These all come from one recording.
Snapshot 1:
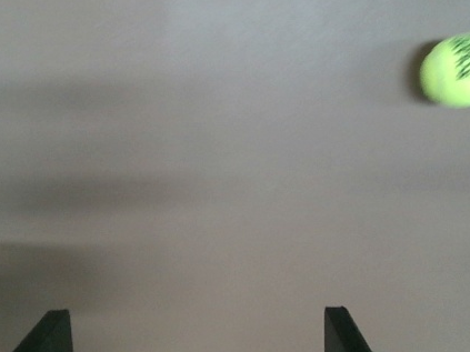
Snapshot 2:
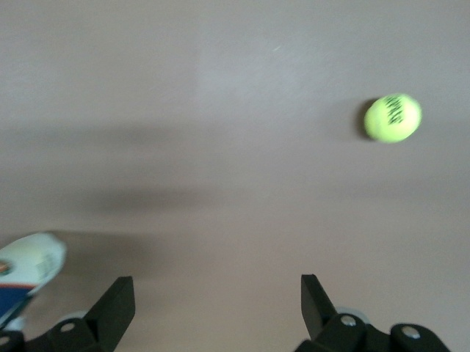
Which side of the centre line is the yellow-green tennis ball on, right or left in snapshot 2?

Right.

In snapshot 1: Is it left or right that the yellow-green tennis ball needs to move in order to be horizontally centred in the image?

Left.

